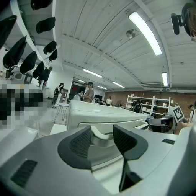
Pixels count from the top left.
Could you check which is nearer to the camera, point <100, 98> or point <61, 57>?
Point <61, 57>.
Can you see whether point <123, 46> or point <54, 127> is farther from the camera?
Point <123, 46>.
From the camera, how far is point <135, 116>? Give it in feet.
0.7 feet.
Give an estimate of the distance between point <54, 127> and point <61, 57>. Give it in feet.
11.6 feet.
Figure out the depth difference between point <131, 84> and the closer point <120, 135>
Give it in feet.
13.3 feet.
